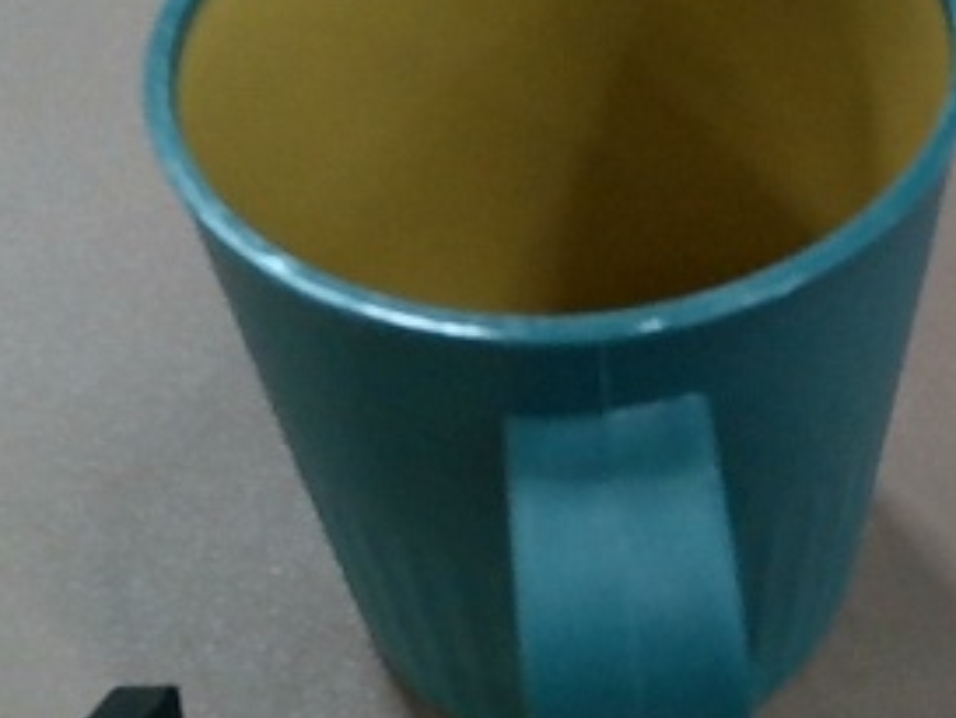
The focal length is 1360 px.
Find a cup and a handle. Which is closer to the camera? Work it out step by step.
Cup: at (562, 110), depth ~ 19.0 cm
Handle: at (625, 541), depth ~ 10.8 cm
Depths: 10.8 < 19.0
Closer: handle
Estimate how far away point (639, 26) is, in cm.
17.9
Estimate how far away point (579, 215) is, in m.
0.20
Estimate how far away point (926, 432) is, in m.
0.22
